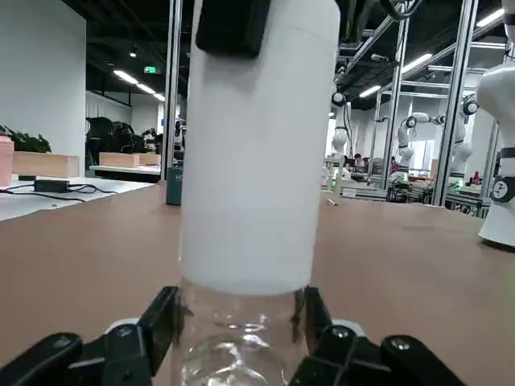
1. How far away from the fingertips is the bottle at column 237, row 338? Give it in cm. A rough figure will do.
around 3 centimeters
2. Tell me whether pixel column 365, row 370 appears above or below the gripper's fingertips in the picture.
below
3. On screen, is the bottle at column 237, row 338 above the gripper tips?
no
